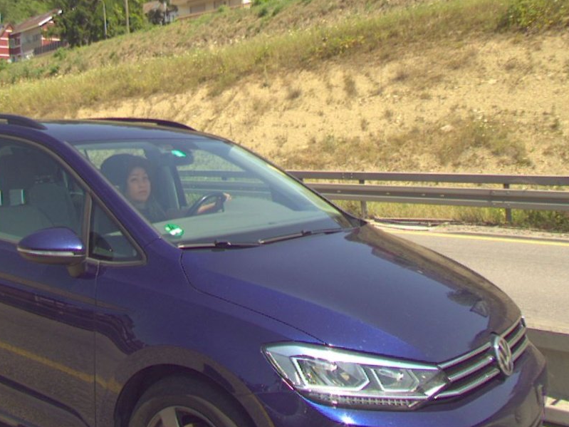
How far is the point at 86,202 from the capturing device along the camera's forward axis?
4.65m

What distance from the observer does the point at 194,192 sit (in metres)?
4.35

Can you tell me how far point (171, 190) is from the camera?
4.40 meters

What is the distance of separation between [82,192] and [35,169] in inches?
20.9

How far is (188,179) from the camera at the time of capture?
4.50m

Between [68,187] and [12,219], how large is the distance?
1.01 meters

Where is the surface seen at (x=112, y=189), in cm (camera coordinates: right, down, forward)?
(-111, -15, 443)

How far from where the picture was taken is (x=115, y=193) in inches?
177

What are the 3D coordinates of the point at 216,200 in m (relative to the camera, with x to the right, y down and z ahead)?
(-0.44, -0.08, 4.44)

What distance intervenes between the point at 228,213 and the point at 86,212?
103cm

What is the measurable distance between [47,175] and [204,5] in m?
72.3

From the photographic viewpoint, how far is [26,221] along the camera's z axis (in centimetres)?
562

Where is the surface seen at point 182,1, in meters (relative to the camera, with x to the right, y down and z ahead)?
(-10.94, -21.81, 72.69)

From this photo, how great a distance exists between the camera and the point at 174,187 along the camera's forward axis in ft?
14.6

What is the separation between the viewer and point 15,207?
4560mm

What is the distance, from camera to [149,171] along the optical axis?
4577 mm
